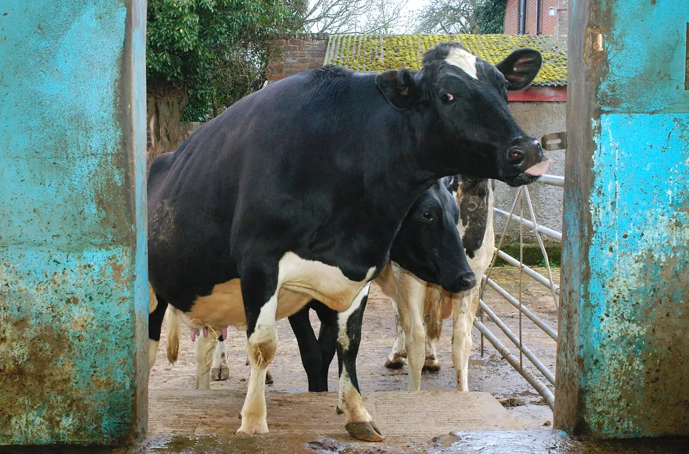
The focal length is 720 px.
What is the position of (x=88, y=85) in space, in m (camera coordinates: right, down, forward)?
(-0.99, -0.55, 2.79)

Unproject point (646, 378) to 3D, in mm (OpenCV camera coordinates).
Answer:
(1225, 616, 2934)

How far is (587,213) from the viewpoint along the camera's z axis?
2.94 metres

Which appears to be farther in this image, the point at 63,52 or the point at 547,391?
the point at 547,391

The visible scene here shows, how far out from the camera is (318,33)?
18469 mm

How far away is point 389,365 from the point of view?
644 centimetres

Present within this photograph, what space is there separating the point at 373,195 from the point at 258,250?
2.02 feet

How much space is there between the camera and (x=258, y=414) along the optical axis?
3580 mm

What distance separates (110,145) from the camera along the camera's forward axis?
2.82 meters

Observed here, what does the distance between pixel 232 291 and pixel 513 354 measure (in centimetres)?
340

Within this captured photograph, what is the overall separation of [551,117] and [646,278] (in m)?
11.0

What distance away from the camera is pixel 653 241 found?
293 cm

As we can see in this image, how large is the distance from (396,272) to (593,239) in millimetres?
2601

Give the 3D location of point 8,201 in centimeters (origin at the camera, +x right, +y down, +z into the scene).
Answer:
(-128, -10, 277)

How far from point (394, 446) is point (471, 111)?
5.00ft

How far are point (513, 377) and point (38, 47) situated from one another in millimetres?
4707

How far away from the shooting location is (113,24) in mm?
2781

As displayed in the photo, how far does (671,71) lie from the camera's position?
2885 mm

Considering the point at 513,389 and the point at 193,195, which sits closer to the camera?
the point at 193,195

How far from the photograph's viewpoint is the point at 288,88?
3.80m

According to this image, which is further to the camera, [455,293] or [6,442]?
[455,293]

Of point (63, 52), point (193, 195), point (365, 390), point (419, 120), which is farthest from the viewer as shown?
point (365, 390)

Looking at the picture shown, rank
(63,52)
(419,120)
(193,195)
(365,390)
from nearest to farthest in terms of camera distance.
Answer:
(63,52) → (419,120) → (193,195) → (365,390)
